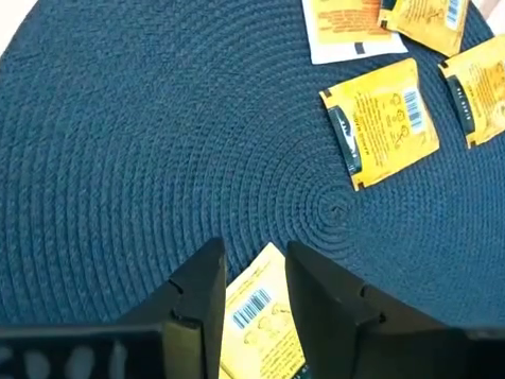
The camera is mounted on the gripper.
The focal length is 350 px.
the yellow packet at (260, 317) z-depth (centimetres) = 18.6
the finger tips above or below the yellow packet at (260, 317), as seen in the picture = above
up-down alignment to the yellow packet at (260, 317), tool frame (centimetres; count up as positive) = -7.1
